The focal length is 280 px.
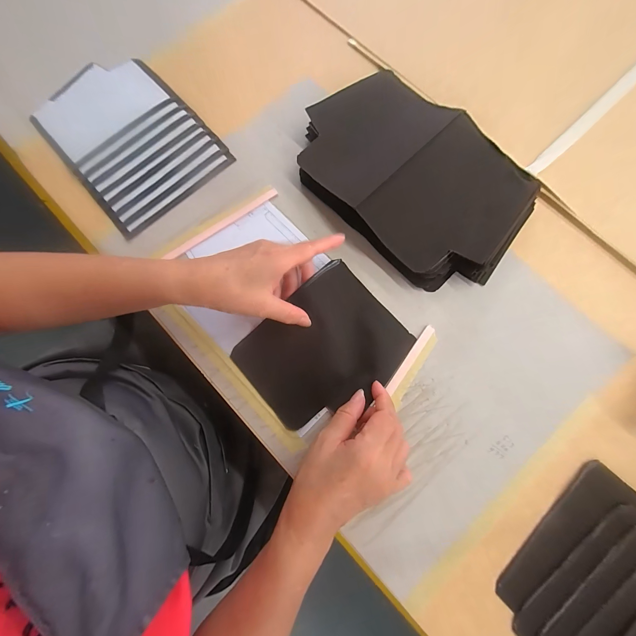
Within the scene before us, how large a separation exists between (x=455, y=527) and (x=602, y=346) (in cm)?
25.7

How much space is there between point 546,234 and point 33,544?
0.522 m

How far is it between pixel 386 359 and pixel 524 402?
16.3cm

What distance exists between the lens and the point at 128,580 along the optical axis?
185 millimetres

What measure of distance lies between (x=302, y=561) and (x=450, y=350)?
252 millimetres

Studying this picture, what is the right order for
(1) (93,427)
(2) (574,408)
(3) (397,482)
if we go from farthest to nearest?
(2) (574,408) → (3) (397,482) → (1) (93,427)

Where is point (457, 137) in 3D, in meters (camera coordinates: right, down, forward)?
(0.157, -0.204, 0.316)

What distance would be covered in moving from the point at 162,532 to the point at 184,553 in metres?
0.034

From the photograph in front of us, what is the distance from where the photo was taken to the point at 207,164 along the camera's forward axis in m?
0.368

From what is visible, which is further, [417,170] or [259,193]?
[259,193]

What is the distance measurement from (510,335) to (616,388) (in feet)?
0.397

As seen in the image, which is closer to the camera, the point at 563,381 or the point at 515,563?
the point at 515,563

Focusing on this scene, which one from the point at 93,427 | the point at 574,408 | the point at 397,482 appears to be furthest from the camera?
the point at 574,408

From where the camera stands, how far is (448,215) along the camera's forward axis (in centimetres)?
31.6

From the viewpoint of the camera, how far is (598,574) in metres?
0.272

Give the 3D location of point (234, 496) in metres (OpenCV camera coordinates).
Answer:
(-0.113, 0.243, 0.381)

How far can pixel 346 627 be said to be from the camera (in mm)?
1033

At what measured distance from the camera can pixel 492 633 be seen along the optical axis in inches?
10.59

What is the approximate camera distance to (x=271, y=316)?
283 millimetres

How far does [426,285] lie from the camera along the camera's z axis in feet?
1.081

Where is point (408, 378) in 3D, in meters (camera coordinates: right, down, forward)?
(0.102, 0.069, 0.318)

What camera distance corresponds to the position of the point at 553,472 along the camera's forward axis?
0.965ft

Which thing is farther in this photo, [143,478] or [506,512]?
[506,512]
